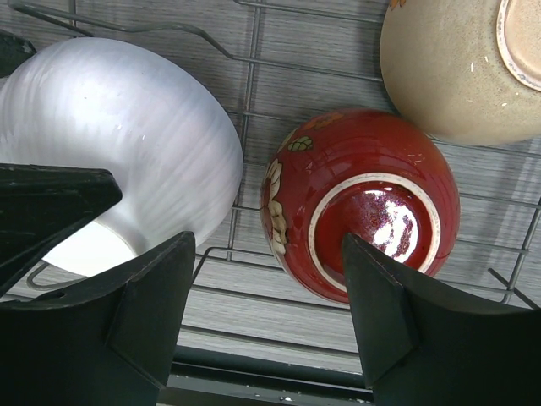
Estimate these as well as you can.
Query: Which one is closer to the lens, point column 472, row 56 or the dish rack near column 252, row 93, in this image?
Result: The closer one is point column 472, row 56.
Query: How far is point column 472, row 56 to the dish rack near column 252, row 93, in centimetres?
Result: Approximately 13 centimetres.
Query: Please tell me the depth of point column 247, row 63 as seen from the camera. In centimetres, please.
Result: Looks like 21 centimetres.
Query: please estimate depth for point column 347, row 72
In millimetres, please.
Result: Looks like 208 millimetres.
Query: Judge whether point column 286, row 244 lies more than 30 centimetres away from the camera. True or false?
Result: False.
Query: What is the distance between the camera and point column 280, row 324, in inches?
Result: Roughly 10 inches.
